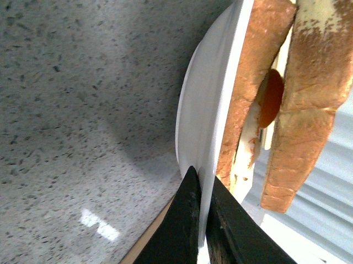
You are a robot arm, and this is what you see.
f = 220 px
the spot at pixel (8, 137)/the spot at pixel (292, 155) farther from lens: The spot at pixel (292, 155).
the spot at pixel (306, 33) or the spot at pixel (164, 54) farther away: The spot at pixel (164, 54).
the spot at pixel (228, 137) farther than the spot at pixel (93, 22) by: 2 cm.
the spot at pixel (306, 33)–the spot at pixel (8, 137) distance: 13 cm.
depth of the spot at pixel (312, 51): 9 cm.
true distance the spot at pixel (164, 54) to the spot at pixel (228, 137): 6 cm.
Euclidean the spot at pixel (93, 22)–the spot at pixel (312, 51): 9 cm.
